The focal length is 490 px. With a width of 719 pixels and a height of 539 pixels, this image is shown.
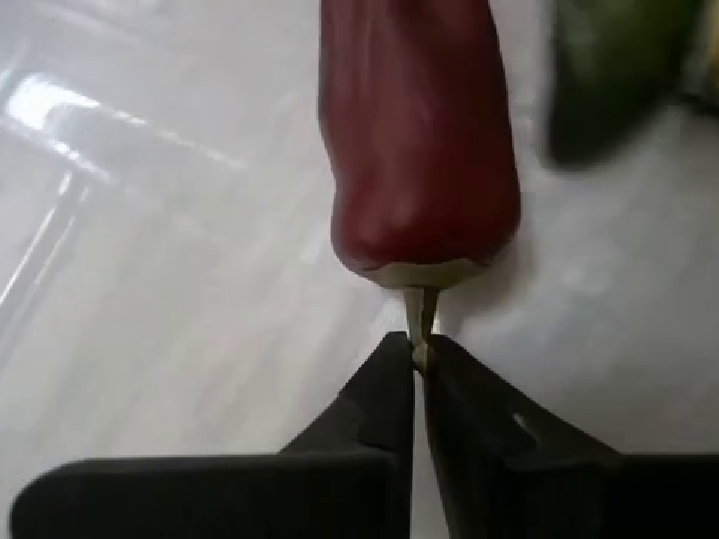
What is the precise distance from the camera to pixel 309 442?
6.1 centimetres

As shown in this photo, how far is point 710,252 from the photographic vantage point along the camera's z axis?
0.115 m

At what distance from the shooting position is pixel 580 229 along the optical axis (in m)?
0.125

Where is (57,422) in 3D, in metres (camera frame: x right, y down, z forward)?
(-0.098, 0.050, 0.159)

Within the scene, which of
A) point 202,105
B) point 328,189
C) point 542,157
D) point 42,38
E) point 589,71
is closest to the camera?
point 589,71

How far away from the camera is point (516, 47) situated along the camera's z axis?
0.137m

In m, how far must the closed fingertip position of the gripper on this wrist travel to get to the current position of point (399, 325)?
0.024

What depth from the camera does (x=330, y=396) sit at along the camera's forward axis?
13.5cm

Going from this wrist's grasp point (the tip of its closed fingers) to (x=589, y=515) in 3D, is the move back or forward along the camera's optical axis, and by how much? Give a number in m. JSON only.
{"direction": "back", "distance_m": 0.071}

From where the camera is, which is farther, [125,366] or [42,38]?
[42,38]

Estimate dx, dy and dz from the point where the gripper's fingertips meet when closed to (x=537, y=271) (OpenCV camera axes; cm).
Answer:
(3.3, -2.0, 1.6)

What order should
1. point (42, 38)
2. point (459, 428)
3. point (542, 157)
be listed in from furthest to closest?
1. point (42, 38)
2. point (542, 157)
3. point (459, 428)

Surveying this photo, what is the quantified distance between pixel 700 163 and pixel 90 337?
18.7cm

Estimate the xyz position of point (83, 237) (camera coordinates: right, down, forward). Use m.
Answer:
(-0.097, -0.011, 0.172)

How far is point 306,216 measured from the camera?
0.490ft

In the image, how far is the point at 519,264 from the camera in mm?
126

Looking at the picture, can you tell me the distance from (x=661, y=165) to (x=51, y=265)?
7.69 inches

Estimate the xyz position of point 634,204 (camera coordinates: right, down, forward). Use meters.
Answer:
(0.071, -0.017, 0.122)

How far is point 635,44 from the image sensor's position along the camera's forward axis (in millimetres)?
100

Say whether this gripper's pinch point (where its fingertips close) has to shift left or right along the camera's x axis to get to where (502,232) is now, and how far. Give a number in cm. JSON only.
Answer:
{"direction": "right", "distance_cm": 1.9}

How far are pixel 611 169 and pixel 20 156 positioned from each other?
0.208 m

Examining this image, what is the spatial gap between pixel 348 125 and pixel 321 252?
0.042 meters

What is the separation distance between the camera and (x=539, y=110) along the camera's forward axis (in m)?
0.130

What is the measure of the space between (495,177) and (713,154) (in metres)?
0.059

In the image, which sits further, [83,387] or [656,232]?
[83,387]

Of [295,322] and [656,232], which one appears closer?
[656,232]

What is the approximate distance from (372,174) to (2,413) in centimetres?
15.3
